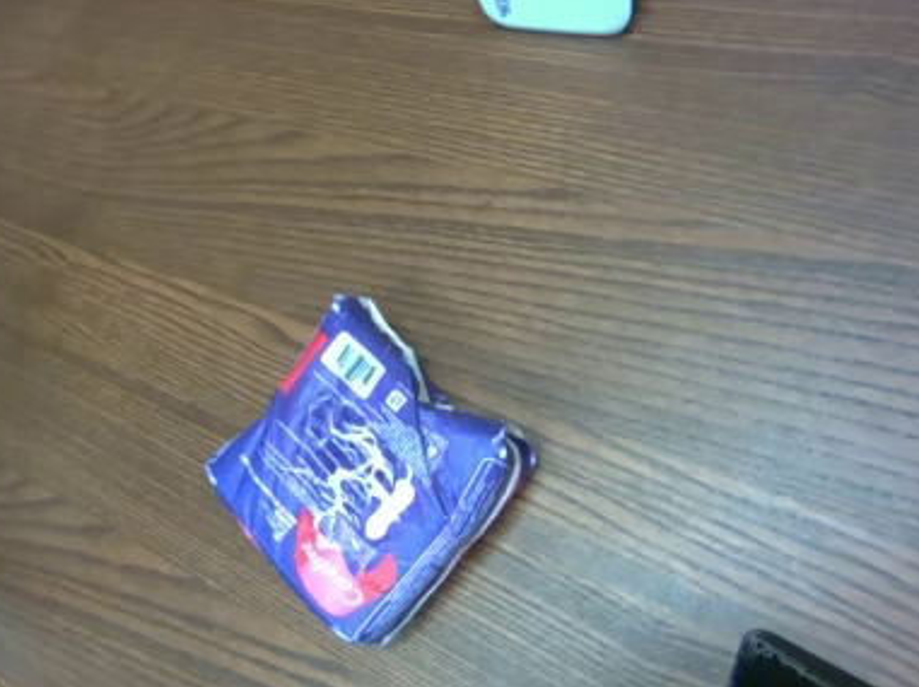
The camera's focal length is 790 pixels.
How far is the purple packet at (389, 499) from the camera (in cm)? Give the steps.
Physical size ≈ 12.1 cm
Opposite edges: (275, 395), (457, 561)
Apparent size = √((457 − 275)² + (561 − 395)²) = 246 px
Distance = focal length × physical size ÷ apparent size = 790 × 12.1 ÷ 246 = 38.9 cm
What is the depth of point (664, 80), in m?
0.421
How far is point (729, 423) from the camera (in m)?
0.366
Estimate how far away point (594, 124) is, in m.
0.431
